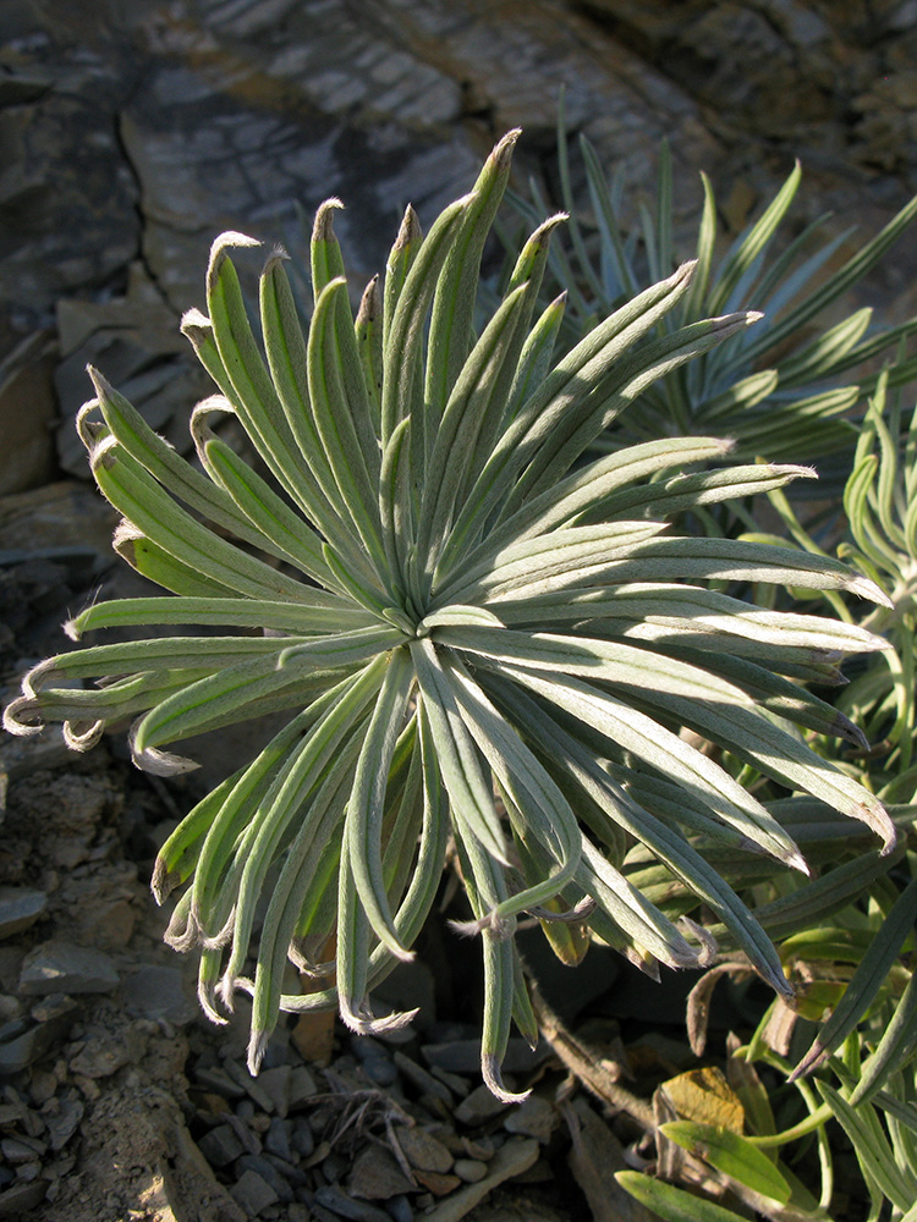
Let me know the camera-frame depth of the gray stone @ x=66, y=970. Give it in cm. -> I'd say 27.3 centimeters.
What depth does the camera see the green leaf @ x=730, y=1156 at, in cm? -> Depth: 27.3 centimeters.
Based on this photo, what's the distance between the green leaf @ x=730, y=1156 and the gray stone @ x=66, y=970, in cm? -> That's roughly 14.8 centimeters.
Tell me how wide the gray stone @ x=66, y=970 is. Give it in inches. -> Roughly 0.4 inches.
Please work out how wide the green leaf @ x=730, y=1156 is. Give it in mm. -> Close to 9 millimeters.
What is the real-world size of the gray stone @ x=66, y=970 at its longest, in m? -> Best guess, 0.020 meters.
